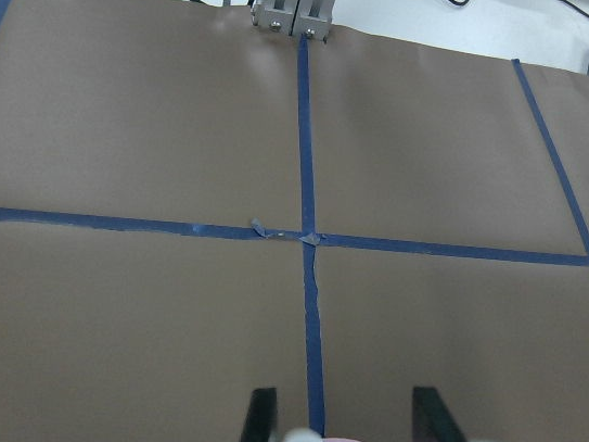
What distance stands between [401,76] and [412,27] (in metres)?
0.215

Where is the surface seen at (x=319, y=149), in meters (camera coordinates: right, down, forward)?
(0.019, -0.054, 0.384)

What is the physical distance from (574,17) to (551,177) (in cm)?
42.0

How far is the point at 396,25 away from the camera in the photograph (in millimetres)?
614

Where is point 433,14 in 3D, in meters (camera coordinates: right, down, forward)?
(0.175, -0.260, 0.641)

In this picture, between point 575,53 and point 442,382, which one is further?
point 575,53

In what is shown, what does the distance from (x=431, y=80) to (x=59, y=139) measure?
30.5 cm

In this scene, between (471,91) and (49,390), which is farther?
(471,91)

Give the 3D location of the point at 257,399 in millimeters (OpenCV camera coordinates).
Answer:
(-10, 48, 136)

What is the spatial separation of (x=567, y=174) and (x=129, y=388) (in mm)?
382

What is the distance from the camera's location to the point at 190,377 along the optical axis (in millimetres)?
285

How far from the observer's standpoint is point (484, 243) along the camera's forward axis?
0.373 metres

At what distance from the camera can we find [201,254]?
1.057ft

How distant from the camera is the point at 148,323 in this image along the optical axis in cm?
29.5

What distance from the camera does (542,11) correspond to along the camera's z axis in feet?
2.293

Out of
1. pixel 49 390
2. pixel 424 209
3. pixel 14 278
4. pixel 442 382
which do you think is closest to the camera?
pixel 49 390

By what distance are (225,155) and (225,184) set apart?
0.024 metres

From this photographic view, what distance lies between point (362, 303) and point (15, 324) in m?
0.203

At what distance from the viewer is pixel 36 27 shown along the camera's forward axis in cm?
38.3

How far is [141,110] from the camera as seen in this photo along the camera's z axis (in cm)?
36.7

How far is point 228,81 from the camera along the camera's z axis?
1.303 feet

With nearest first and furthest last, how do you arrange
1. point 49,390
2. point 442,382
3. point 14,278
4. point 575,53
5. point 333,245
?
1. point 49,390
2. point 14,278
3. point 442,382
4. point 333,245
5. point 575,53

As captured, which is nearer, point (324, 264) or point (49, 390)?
point (49, 390)
